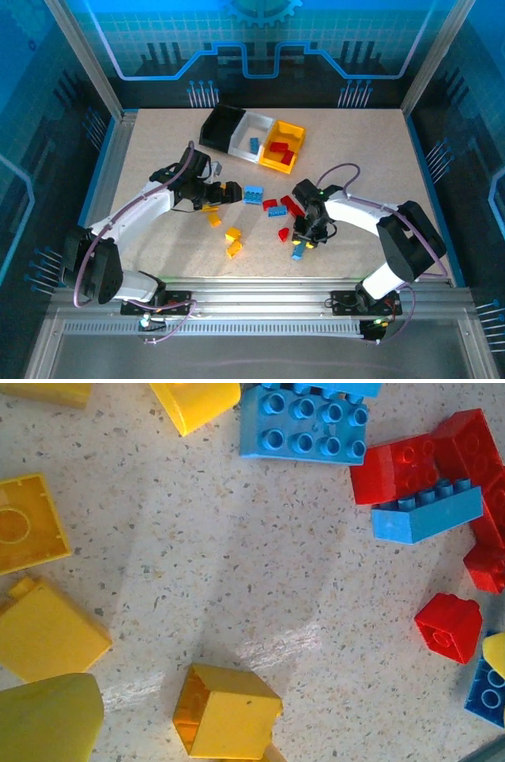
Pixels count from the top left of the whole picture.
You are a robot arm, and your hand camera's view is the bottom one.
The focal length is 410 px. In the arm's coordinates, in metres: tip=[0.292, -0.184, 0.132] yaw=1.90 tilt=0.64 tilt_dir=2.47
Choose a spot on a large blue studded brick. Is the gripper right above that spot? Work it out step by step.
Large blue studded brick: at (305, 425)
Spot straight below the gripper: (170, 589)
Offset right in the picture ≈ 0.064 m
Offset up in the picture ≈ 0.079 m
Picture right, in the arm's axes = (cos(yaw), sin(yaw)) = (cos(1.90), sin(1.90)) = (-0.323, 0.946)
Picture up, in the arm's axes = (-sin(yaw), cos(yaw)) = (-0.946, -0.323)
Move = offset right · picture right + offset up · picture up = 0.064 · (-0.323, 0.946) + 0.079 · (-0.946, -0.323) = (-0.095, 0.035) m
New position = tip + move = (0.292, -0.184) + (-0.095, 0.035) = (0.197, -0.149) m
Distance to move = √((-0.095)² + 0.035²) = 0.101 m
Lined up (within 0.02 m)? 0.101 ≥ 0.02, so no
